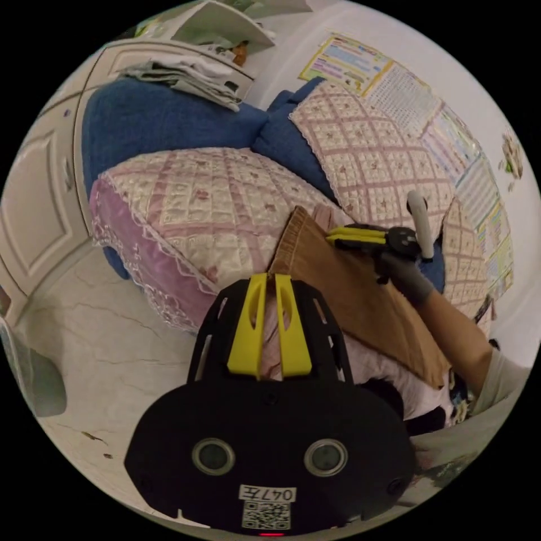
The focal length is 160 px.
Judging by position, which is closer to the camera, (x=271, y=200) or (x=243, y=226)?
(x=243, y=226)

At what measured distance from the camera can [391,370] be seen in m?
0.420

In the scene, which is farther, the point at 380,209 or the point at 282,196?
the point at 380,209

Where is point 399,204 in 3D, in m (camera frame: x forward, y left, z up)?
(0.945, -0.996, 0.556)

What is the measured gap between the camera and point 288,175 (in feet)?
3.286

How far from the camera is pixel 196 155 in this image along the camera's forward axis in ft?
1.991

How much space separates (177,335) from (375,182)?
1871mm

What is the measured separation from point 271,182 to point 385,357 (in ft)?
3.140

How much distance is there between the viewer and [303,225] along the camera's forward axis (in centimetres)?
53.8

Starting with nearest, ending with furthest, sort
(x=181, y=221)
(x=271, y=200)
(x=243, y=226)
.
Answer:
(x=181, y=221) → (x=243, y=226) → (x=271, y=200)

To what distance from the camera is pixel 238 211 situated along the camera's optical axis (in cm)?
49.9

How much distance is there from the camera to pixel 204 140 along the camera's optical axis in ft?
2.165

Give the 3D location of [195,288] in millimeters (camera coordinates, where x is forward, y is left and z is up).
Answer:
(360, 192, -32)

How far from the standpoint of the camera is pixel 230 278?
1.245 feet

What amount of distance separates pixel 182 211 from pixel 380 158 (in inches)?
54.19

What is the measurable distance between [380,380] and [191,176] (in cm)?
101.7

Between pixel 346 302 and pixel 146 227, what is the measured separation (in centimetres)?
63.7

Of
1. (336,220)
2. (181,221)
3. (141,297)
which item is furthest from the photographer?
(141,297)

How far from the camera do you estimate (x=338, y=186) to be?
3.305 ft

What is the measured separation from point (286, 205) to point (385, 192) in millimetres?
891

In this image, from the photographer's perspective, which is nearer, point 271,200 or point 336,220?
point 271,200

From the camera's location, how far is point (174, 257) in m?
0.351

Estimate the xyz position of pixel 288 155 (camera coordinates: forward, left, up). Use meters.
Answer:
(0.988, -0.106, 0.899)
